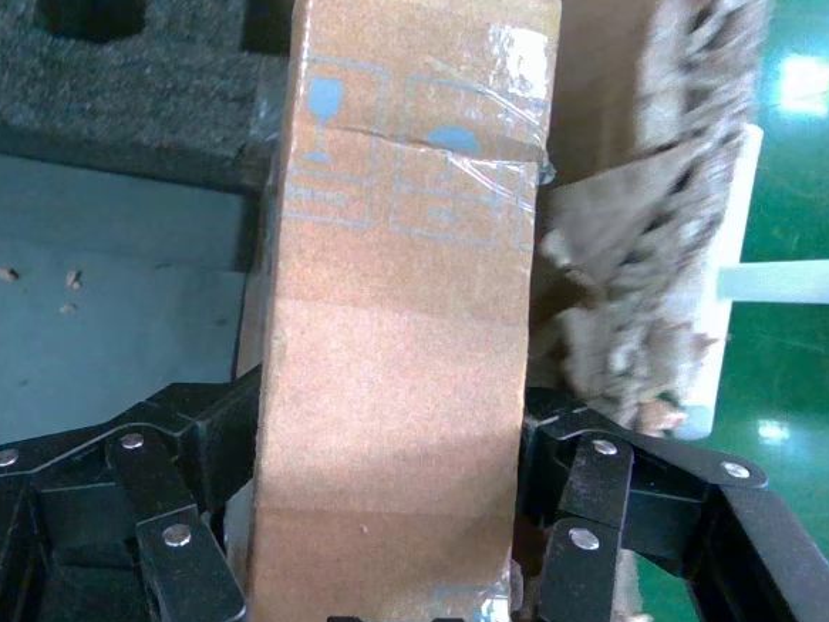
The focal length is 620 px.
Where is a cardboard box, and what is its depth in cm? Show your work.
Pixel: (420, 91)
Edges: (273, 298), (526, 319)
Size in pixels = √((526 − 273)² + (319 − 298)²) = 254 px
Real size ≈ 5.0 cm
Distance = focal length × real size ÷ size in pixels = 620 × 5.0 ÷ 254 = 12.2 cm
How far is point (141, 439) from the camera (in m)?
0.11
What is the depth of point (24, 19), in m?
0.22
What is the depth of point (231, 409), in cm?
12.5
